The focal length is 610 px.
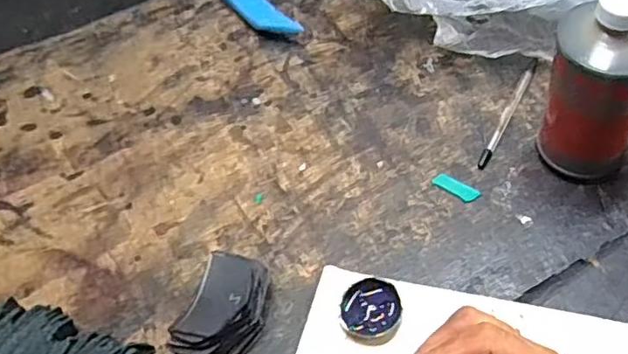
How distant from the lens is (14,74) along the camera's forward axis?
0.642 metres

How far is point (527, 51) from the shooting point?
0.530 metres

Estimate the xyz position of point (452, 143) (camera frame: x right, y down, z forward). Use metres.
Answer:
(0.120, -0.028, 0.505)

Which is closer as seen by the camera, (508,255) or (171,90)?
(508,255)

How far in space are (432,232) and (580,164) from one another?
4.97 inches

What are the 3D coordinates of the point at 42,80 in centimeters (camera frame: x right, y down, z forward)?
(-23.6, -8.7, 62.9)

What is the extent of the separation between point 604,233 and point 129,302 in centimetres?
35.4

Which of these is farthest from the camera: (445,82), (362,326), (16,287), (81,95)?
(81,95)

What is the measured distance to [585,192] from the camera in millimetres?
453

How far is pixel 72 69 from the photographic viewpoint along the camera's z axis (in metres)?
0.632

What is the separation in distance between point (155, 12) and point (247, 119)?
7.12 inches

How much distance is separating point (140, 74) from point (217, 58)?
0.070 meters

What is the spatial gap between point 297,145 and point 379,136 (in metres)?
0.070

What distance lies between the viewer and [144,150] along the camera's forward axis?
1.825ft

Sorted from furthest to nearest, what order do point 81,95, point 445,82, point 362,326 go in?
1. point 81,95
2. point 445,82
3. point 362,326

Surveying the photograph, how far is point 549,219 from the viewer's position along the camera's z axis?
44.5 centimetres

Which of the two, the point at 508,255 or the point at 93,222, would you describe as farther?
the point at 93,222

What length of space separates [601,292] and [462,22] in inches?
10.51

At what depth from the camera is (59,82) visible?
2.044 feet

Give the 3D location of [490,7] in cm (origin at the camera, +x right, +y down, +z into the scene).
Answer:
(14.0, -13.4, 46.2)

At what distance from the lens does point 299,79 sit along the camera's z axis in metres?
0.579

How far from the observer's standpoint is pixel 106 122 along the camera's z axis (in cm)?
58.1
